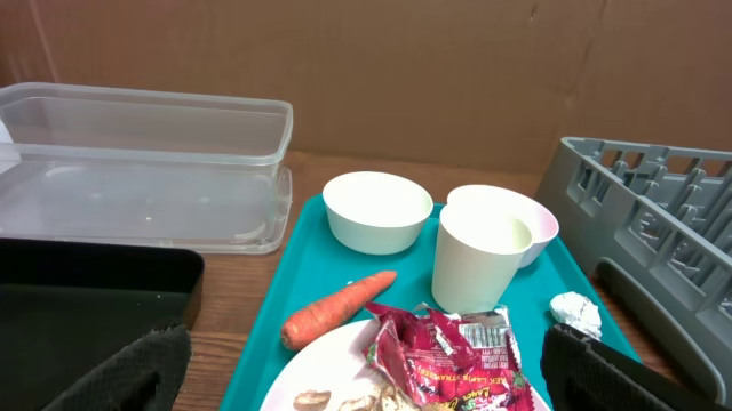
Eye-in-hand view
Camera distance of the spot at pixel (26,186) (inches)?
About 12.3 in.
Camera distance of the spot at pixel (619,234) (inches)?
About 14.7 in.
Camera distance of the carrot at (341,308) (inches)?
About 11.4 in.
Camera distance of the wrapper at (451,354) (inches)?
About 10.2 in.
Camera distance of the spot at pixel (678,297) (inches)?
About 12.0 in.
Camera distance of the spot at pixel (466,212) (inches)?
About 13.0 in.
